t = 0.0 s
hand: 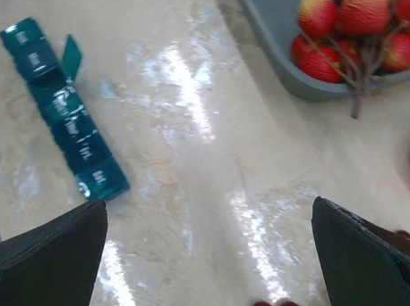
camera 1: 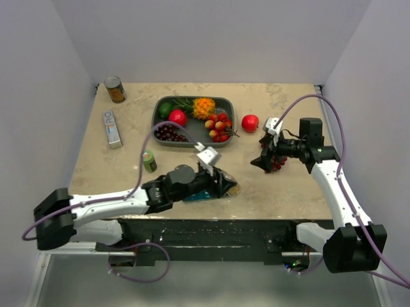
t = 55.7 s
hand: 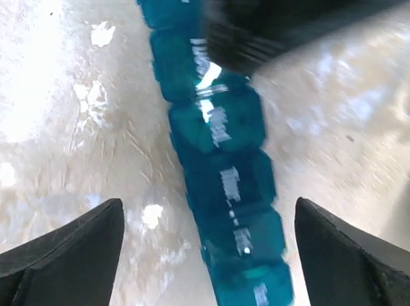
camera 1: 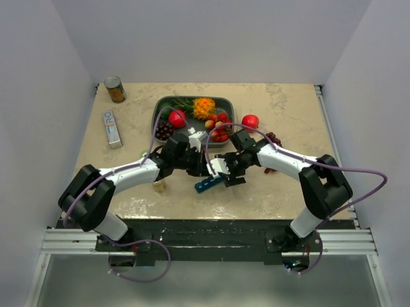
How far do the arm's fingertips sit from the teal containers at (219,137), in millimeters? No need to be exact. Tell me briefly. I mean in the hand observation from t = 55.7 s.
About 30 millimetres from the teal containers at (219,137).
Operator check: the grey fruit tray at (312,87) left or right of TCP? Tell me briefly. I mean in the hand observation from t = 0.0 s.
right
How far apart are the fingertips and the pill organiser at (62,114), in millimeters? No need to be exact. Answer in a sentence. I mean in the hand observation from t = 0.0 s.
The gap is 238 millimetres.
